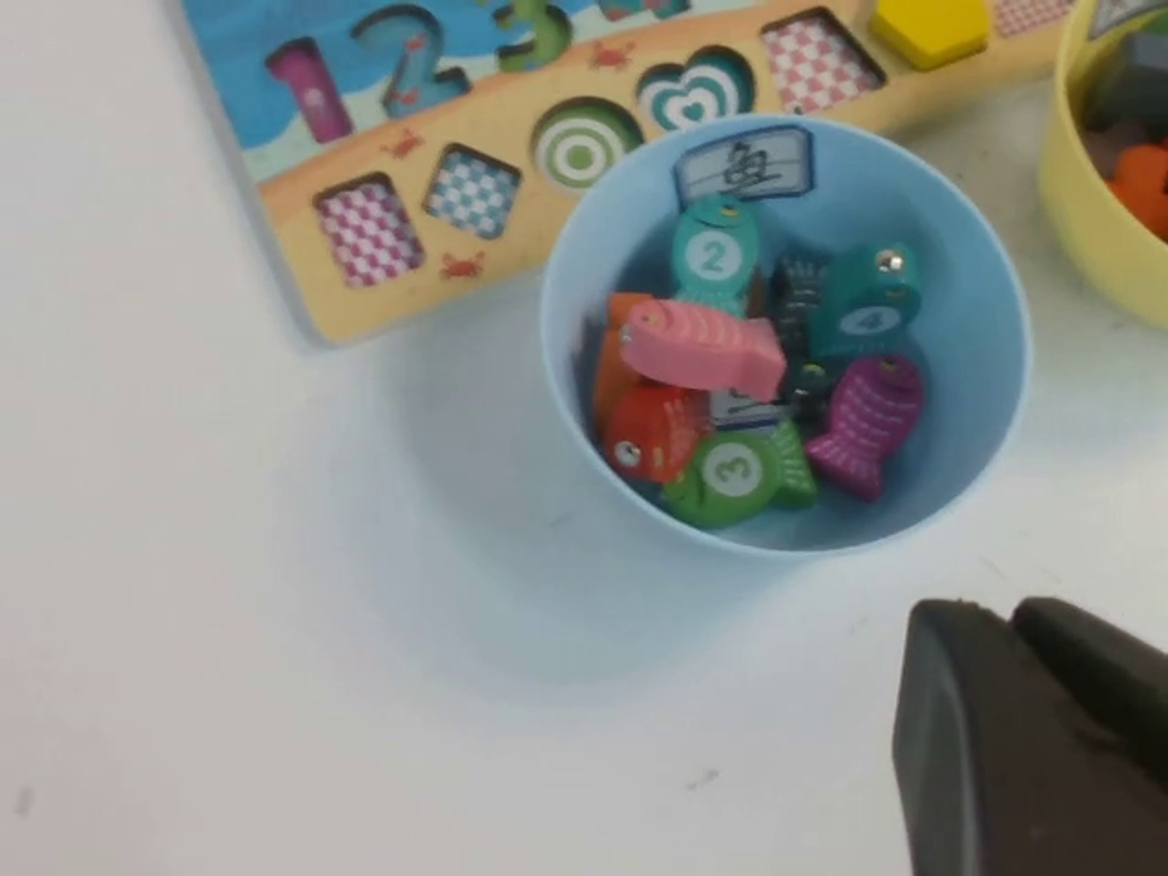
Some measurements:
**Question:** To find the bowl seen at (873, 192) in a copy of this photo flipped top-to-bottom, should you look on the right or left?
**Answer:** right

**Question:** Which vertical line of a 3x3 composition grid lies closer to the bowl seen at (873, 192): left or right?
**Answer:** right

